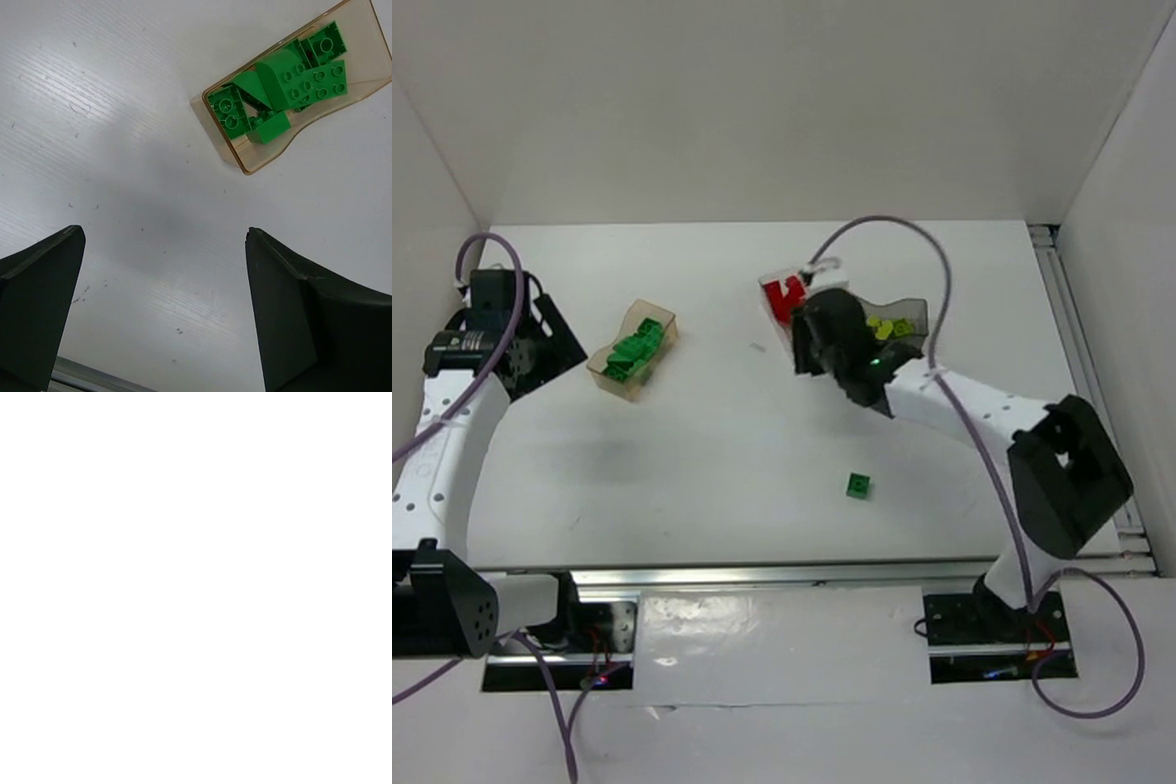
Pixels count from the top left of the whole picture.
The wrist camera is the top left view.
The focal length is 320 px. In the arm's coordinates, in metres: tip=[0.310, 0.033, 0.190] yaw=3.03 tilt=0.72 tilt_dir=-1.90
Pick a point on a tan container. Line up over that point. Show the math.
Tan container: at (368, 49)
Where the gripper would land: (134, 183)
Gap right in the image ~ 0.229 m
Gap up in the image ~ 0.133 m
Image right, in the arm's axes = (cos(yaw), sin(yaw)) = (cos(3.03), sin(3.03)) = (-0.994, 0.111)
Image up, in the arm's axes = (-sin(yaw), cos(yaw)) = (-0.111, -0.994)
Move = gap right * image right + gap up * image up = 0.229 * (-0.994, 0.111) + 0.133 * (-0.111, -0.994) = (-0.242, -0.107) m
New position = tip + move = (0.310, 0.033) + (-0.242, -0.107) = (0.068, -0.074) m
Distance to move = sqrt((-0.242)**2 + (-0.107)**2) = 0.265 m
Lined up already (within 0.02 m)? 0.265 >= 0.02, so no
